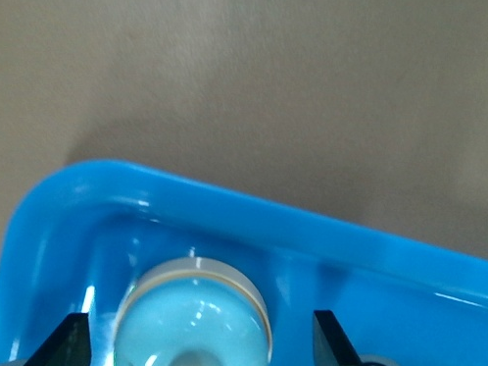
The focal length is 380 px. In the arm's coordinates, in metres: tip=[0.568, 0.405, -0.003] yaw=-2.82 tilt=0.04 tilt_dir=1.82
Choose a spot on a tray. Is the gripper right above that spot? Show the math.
Tray: at (442, 311)
Spot straight below the gripper: (200, 318)
Gap right in the picture ≈ 0.107 m
Gap up in the picture ≈ 0.000 m
Picture right, in the arm's axes = (cos(yaw), sin(yaw)) = (cos(-2.82), sin(-2.82)) = (-0.949, -0.316)
Picture up, in the arm's axes = (-sin(yaw), cos(yaw)) = (0.316, -0.949)
Move = gap right · picture right + gap up · picture up = 0.107 · (-0.949, -0.316) + 0.000 · (0.316, -0.949) = (-0.102, -0.034) m
New position = tip + move = (0.568, 0.405) + (-0.102, -0.034) = (0.466, 0.371) m
Distance to move = √((-0.102)² + (-0.034)²) = 0.108 m
Lined up (within 0.02 m)? 0.108 ≥ 0.02, so no
